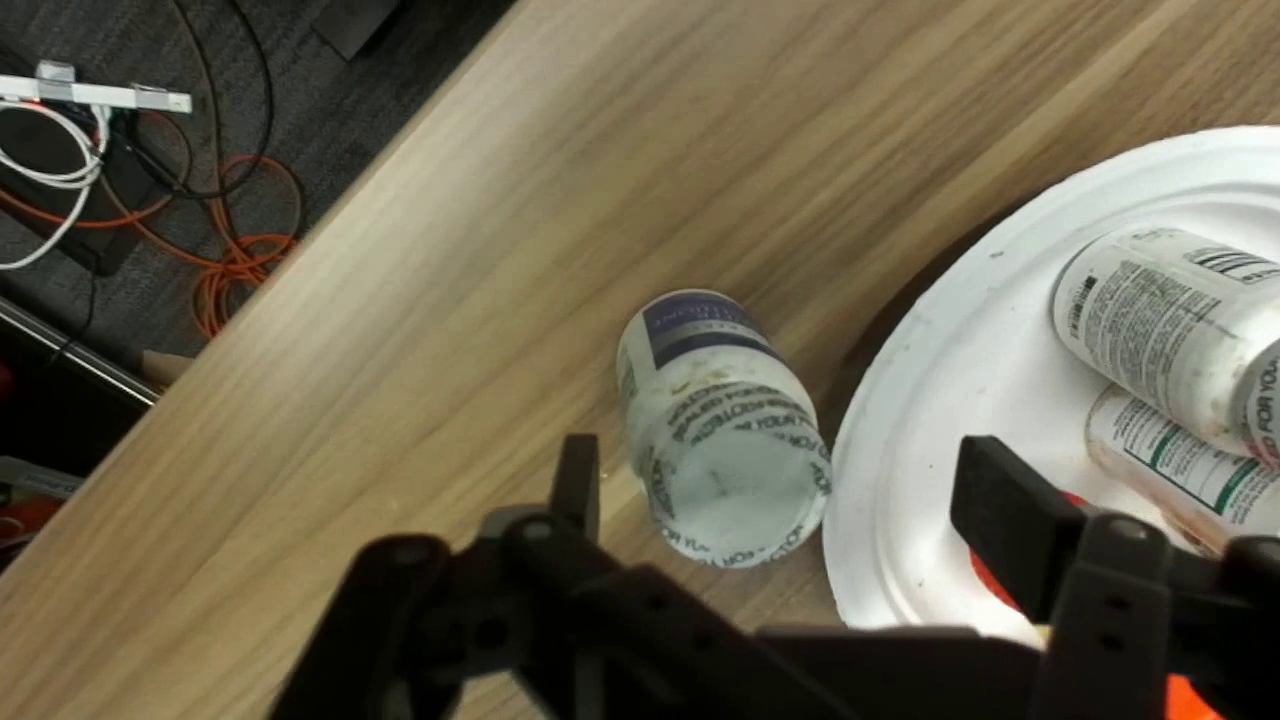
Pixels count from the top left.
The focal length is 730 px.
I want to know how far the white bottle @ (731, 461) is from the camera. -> The depth is 152 mm.
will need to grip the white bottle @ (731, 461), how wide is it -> It's about 42 mm across.
